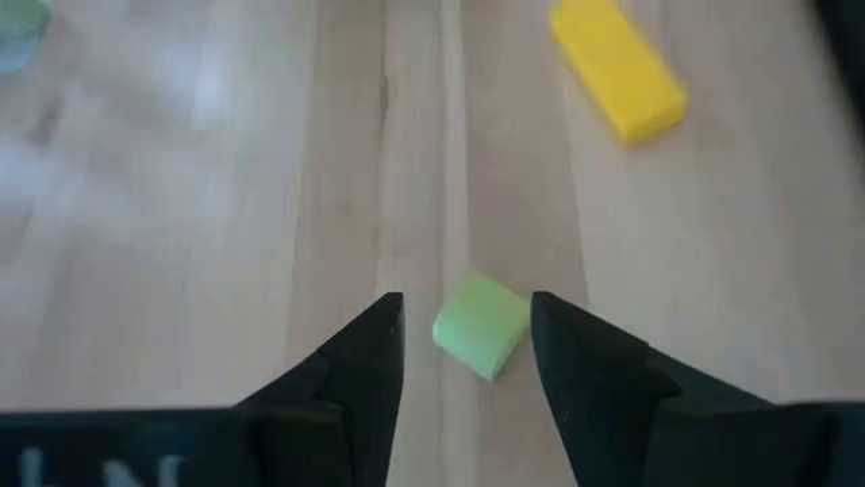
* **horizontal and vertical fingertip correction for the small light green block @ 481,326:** right: 1.1 cm, down: 4.0 cm
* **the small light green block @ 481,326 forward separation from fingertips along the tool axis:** 6.1 cm
